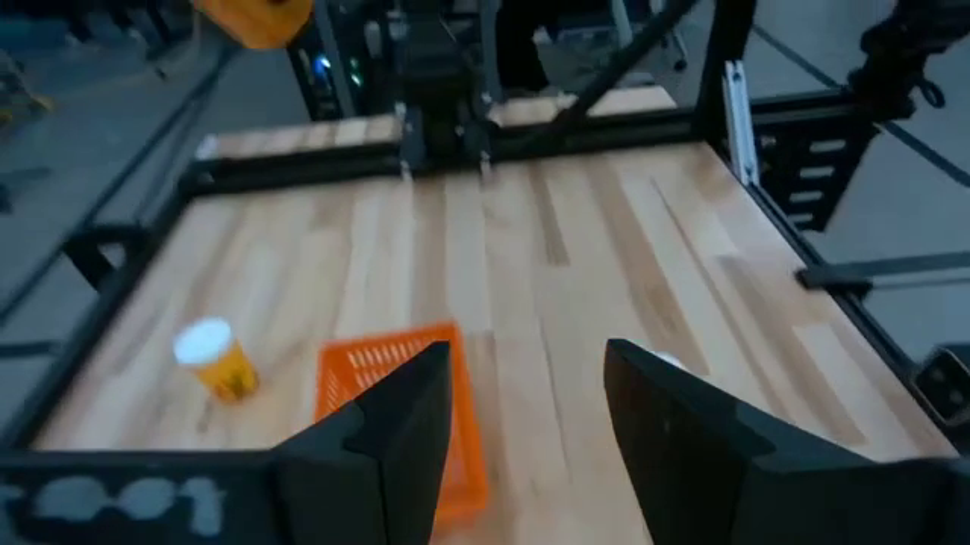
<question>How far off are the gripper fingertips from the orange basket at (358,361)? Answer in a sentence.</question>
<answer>The Euclidean distance from the gripper fingertips to the orange basket at (358,361) is 12.6 inches.</answer>
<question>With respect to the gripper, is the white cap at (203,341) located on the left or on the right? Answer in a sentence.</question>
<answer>The white cap at (203,341) is positioned to the gripper's left.</answer>
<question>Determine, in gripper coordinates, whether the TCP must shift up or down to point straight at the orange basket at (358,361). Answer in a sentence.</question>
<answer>In the tool frame, the vertical direction toward the orange basket at (358,361) is down.</answer>
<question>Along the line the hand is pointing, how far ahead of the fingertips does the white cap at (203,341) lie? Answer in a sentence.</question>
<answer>For the fingertips to be even with the white cap at (203,341), the arm must advance 10.1 inches.</answer>
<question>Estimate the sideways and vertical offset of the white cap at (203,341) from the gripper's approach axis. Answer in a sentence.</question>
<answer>The in-plane displacement from the gripper axis to the white cap at (203,341) amounts to 9.5 inches to the left and 5.1 inches down.</answer>
